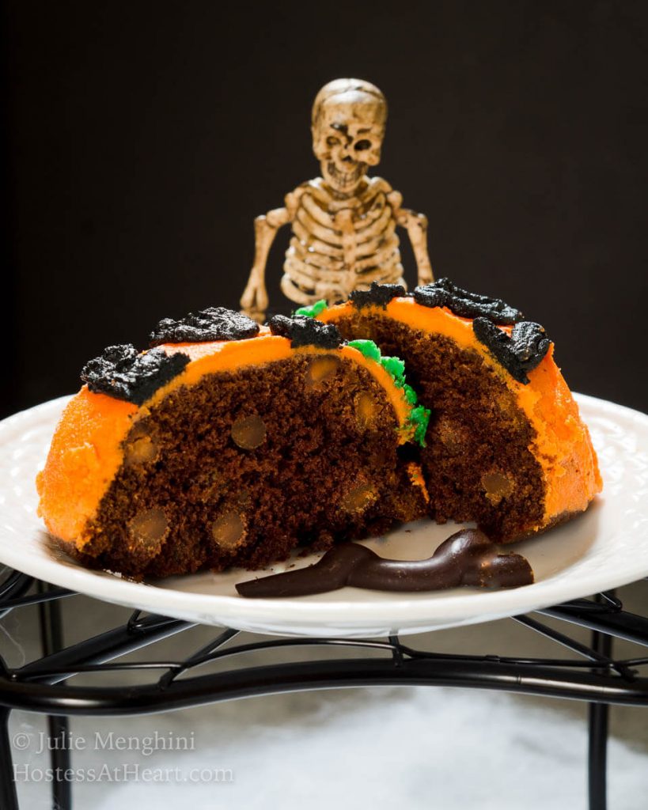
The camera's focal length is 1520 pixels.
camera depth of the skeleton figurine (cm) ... 52.0
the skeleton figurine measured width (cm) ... 4.9
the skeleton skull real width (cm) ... 2.4
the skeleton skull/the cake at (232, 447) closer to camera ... cake
